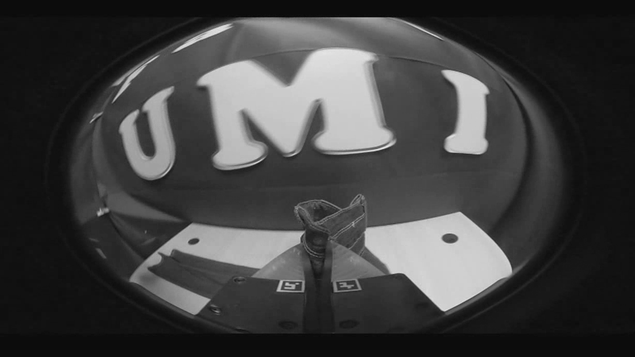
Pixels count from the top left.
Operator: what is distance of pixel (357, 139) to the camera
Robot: The depth of pixel (357, 139) is 12.4 in.
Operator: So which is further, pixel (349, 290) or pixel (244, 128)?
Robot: Between pixel (349, 290) and pixel (244, 128), the greater distance from the camera belongs to pixel (244, 128).
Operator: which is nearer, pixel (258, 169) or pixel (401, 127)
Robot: In this photo, of pixel (258, 169) and pixel (401, 127), the one closer to the camera is pixel (401, 127).
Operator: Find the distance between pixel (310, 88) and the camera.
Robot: The camera depth at pixel (310, 88) is 10.6 in.
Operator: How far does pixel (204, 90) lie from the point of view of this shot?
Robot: Pixel (204, 90) appears at a camera distance of 10.3 in.
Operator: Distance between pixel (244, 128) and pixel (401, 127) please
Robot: Measured point to point, pixel (244, 128) and pixel (401, 127) are 12.9 in apart.
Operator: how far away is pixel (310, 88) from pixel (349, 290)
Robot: Measured point to point, pixel (349, 290) and pixel (310, 88) are 13.0 in apart.
